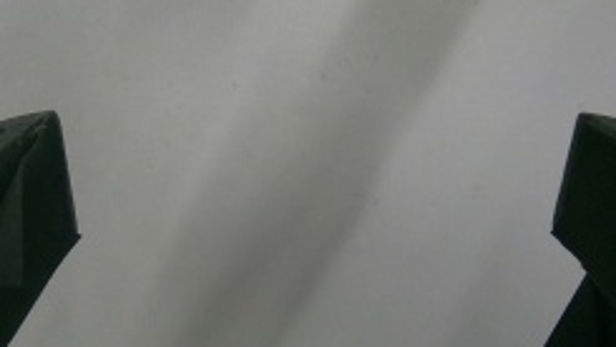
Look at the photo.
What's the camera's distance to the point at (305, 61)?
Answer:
It's roughly 15 cm from the lens.
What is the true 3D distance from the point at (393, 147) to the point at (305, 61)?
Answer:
Estimated: 3 cm.
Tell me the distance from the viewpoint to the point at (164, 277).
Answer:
Roughly 15 cm from the viewpoint.
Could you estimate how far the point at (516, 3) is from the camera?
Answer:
The depth is 15 cm.
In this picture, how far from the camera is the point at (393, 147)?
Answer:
15 cm.
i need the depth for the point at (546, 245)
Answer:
Estimated at 17 cm.
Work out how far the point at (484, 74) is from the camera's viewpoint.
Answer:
15 cm, roughly.
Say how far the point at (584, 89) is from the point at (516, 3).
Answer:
Around 3 cm.
